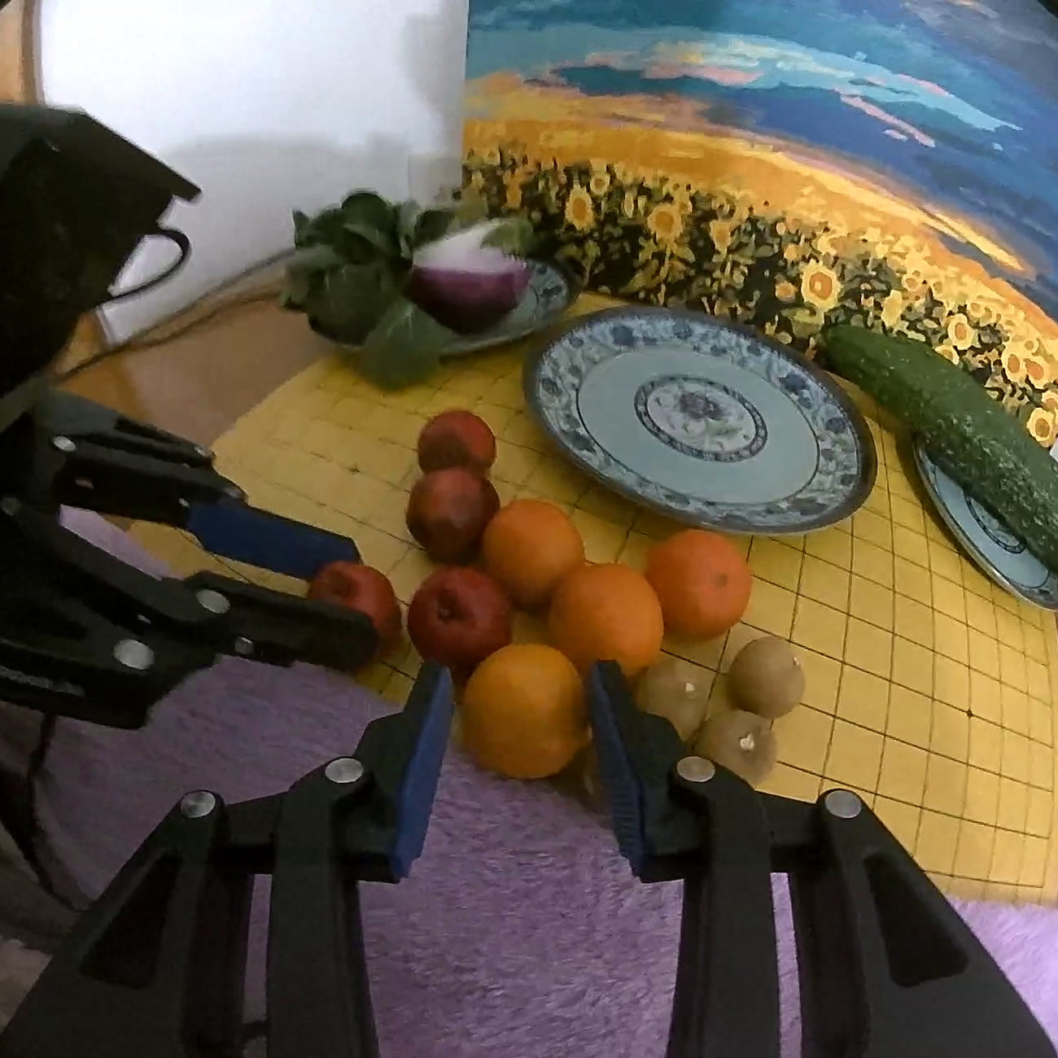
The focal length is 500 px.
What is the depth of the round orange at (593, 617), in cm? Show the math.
True span ≈ 3.3 cm
Endpoints: (548, 614), (663, 624)
Apparent span = √((663 − 548)² + (624 − 614)²) = 115 px
Depth = focal length × true span ÷ apparent span = 500 × 3.3 ÷ 115 = 14.3 cm
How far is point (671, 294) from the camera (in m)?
0.311
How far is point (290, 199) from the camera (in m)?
0.335
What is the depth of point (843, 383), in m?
0.271
